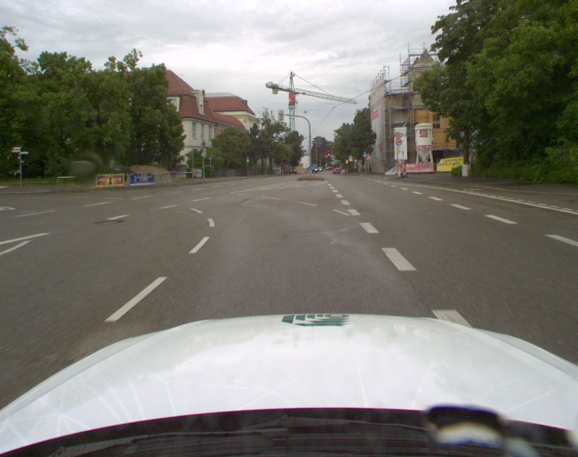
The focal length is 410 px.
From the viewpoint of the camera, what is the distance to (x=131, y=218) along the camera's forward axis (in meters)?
12.0

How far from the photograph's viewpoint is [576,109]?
19120 mm

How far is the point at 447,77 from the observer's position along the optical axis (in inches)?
1164

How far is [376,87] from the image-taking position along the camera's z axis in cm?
6302

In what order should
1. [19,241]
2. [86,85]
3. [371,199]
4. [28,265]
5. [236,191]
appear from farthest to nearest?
1. [86,85]
2. [236,191]
3. [371,199]
4. [19,241]
5. [28,265]

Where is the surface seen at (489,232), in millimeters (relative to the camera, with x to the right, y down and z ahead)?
(4155, 67, 8375)

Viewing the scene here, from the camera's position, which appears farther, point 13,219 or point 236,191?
point 236,191

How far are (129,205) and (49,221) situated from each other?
13.2 feet

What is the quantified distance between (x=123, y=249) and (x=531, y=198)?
13.9 meters

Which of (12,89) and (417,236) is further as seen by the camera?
(12,89)

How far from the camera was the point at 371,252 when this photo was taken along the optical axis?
673cm

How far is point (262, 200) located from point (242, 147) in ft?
172

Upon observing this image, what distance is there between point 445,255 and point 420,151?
163ft

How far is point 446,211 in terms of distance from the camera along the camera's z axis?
39.0 ft

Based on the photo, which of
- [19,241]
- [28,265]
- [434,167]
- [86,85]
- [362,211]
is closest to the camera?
[28,265]

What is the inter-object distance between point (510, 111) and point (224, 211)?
58.3ft

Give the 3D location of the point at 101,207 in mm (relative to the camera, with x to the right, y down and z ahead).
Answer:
(-6878, -851, 15591)

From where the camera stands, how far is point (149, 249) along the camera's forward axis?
756 cm

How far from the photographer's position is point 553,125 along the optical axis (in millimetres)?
21979

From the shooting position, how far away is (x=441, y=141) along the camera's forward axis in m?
55.7

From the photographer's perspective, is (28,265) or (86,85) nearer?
(28,265)

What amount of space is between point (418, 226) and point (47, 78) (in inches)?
1743

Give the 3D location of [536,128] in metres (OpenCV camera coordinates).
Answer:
(14.44, -5.71, 22.54)
